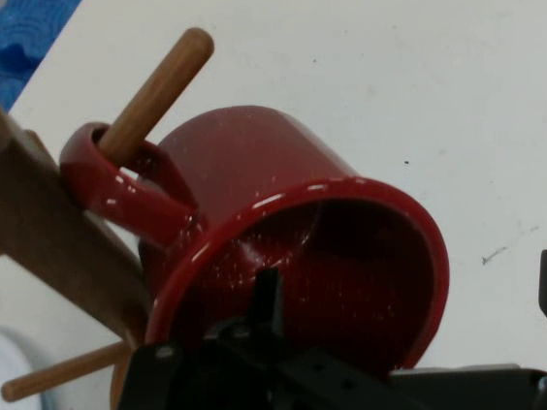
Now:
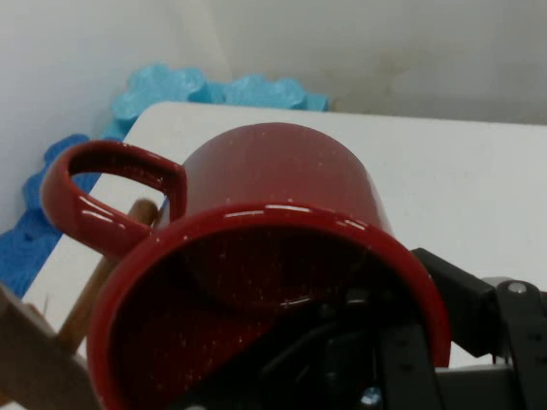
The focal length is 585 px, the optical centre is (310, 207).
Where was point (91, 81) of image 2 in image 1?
out of view
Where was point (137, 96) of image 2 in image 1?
out of view
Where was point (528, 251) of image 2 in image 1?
[541, 132]
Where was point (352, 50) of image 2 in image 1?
out of view
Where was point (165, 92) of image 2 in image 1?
out of view
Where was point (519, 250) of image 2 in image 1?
[532, 130]
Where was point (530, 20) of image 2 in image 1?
out of view
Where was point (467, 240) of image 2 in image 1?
[479, 117]
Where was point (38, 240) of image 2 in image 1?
[1, 85]
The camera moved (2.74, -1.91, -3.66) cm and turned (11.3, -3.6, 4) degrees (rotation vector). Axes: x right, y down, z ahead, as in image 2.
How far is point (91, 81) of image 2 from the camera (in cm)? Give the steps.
In image 1: out of view, so can't triangulate
Estimated depth: about 81.9 cm
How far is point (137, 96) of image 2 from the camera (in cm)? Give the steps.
In image 1: out of view, so can't triangulate
Estimated depth: about 82.0 cm
